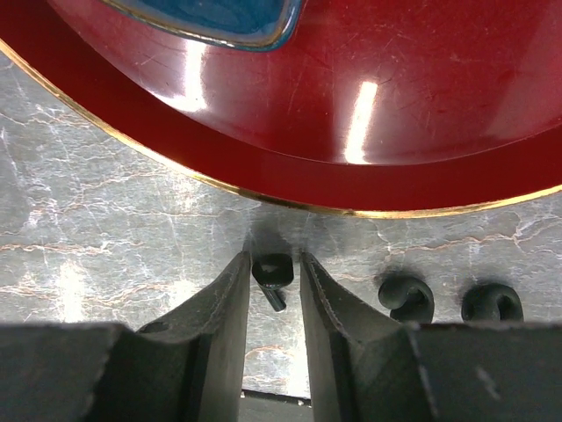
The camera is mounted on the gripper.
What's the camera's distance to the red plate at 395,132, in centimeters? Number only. 12.3
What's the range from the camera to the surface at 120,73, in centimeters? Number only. 11.7
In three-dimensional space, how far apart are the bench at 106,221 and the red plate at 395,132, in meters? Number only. 0.124
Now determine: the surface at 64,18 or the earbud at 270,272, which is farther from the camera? earbud at 270,272
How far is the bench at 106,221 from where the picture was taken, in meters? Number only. 0.148
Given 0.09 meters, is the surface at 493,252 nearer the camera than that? no
